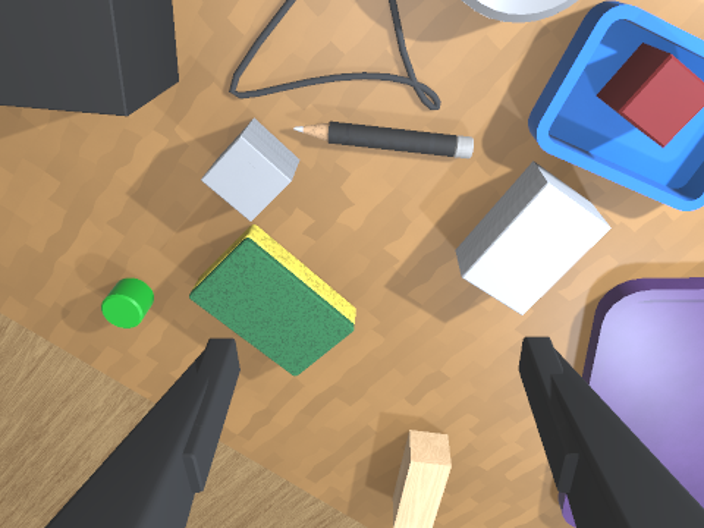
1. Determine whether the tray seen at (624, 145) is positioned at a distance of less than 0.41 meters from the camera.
yes
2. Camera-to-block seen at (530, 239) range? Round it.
~0.32 meters
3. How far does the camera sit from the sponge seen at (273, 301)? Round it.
~0.36 meters
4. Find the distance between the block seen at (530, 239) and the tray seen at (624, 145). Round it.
~0.08 meters
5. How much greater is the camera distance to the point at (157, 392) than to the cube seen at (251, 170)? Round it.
~0.13 meters
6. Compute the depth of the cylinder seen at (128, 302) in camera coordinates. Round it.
~0.37 meters
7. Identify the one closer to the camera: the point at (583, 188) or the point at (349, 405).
the point at (583, 188)
